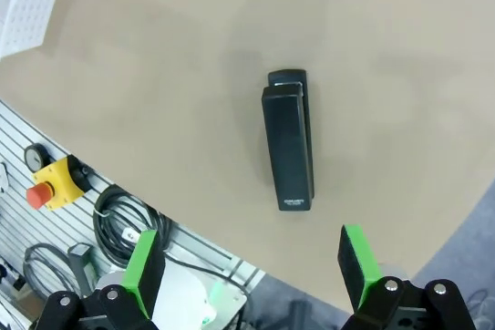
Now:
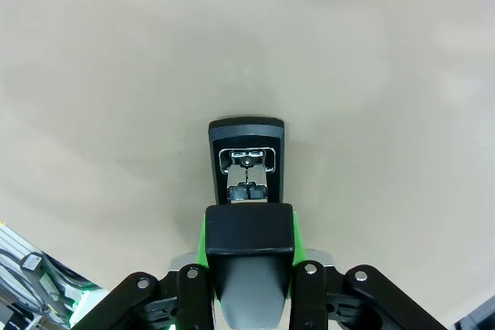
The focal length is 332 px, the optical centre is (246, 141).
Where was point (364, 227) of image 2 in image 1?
[359, 137]
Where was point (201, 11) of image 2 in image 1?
[271, 14]
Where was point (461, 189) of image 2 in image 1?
[414, 110]
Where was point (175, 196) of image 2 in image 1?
[247, 121]
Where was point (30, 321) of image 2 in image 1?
hidden
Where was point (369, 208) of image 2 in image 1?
[361, 122]
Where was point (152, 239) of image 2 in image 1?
[226, 158]
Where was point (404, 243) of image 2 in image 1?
[386, 151]
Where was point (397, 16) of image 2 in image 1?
[362, 15]
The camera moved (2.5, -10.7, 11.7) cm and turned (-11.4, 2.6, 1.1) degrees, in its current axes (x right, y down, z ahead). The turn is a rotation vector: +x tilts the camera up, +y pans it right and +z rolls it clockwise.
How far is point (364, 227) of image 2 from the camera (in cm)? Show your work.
In image 1: (359, 137)
Lens distortion: too large to triangulate
Depth ≈ 16.4 cm
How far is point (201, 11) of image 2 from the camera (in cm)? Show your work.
In image 1: (271, 14)
Lens distortion: too large to triangulate
Depth ≈ 12.4 cm
